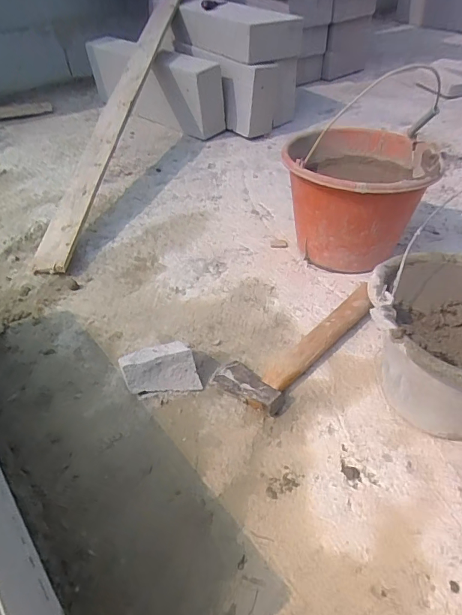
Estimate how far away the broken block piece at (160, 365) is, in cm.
65.7
